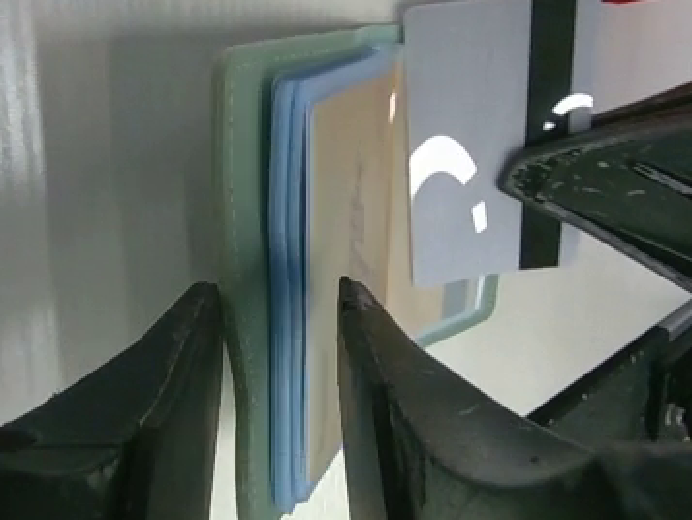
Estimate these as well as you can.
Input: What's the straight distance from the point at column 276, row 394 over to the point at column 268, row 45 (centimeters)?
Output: 7.0 centimeters
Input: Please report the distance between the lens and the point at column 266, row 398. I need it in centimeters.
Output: 15.8 centimeters
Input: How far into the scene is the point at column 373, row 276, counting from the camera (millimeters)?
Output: 198 millimeters
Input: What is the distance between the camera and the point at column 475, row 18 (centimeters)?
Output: 20.6 centimeters
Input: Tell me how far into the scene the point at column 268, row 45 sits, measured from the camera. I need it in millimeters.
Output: 142 millimeters
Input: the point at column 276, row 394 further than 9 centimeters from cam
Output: Yes
